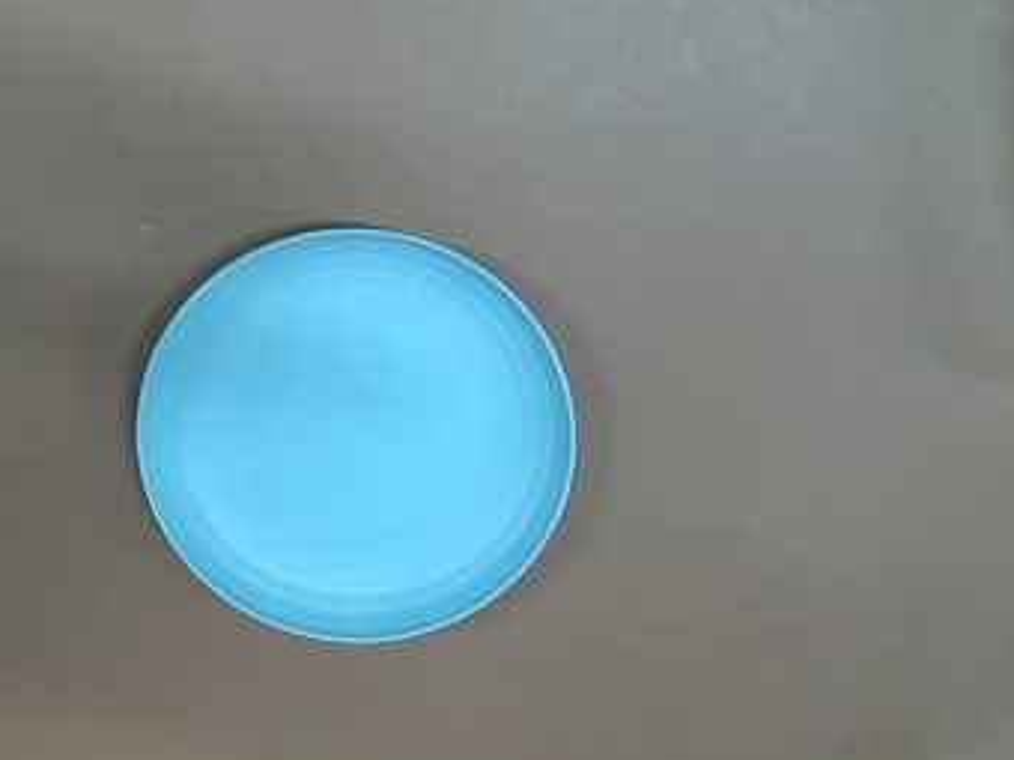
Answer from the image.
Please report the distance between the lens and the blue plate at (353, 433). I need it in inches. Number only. 21.3
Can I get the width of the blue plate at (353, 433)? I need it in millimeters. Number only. 204
